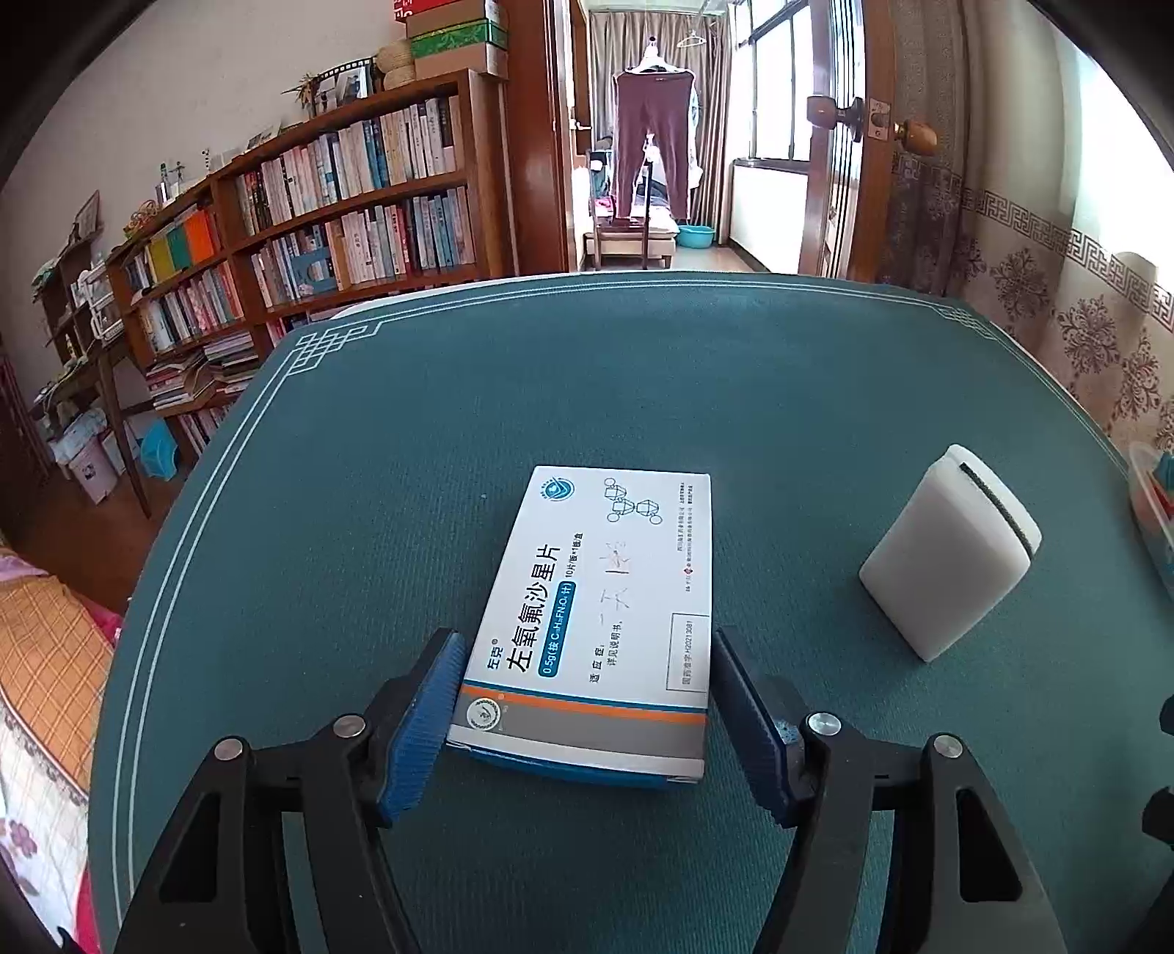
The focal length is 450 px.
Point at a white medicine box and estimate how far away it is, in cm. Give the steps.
Location: (599, 610)
Edges: (481, 617), (712, 629)
Size in the image = √((712 − 481)² + (629 − 617)²) = 231 px
Physical size ≈ 6.3 cm
Depth = focal length × physical size ÷ size in the image = 450 × 6.3 ÷ 231 = 12.3 cm
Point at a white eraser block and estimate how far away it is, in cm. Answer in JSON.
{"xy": [951, 562], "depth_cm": 10.3}
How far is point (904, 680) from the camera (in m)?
0.121
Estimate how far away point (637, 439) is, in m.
0.204
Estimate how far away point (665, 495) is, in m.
0.147
